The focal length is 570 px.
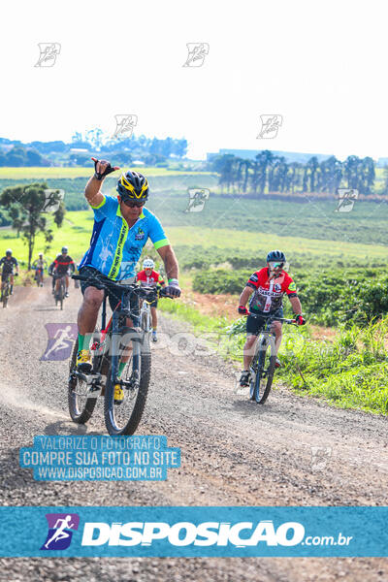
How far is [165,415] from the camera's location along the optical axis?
707cm

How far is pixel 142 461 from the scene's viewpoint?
4.72 meters

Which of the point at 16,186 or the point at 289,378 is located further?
the point at 16,186

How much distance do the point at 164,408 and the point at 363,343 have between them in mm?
6152

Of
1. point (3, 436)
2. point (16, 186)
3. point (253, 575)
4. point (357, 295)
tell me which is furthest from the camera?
point (16, 186)

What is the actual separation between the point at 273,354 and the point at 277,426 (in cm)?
195

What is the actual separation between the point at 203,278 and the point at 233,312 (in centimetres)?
1066

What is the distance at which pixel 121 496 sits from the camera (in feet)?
13.1

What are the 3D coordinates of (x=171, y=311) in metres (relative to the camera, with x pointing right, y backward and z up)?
(-0.91, -22.52, -0.83)

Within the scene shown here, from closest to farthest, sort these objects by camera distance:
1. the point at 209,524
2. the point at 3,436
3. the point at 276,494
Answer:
1. the point at 209,524
2. the point at 276,494
3. the point at 3,436

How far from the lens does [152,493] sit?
4.05m

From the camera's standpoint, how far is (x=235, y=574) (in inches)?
120

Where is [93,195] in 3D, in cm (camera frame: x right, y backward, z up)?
(-98, -555, 94)

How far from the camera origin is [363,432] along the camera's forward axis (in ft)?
23.6

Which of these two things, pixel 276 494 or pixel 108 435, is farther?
pixel 108 435

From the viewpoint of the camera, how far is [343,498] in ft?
14.0

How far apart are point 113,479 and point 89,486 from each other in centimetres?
24

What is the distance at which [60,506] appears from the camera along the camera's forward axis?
149 inches

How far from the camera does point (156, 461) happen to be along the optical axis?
482cm

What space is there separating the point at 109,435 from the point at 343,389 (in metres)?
5.36

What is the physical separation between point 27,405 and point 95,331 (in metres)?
2.16

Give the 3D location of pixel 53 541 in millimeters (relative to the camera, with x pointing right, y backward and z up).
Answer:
(-828, -3344, -1480)

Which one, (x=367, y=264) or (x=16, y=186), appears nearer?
(x=367, y=264)
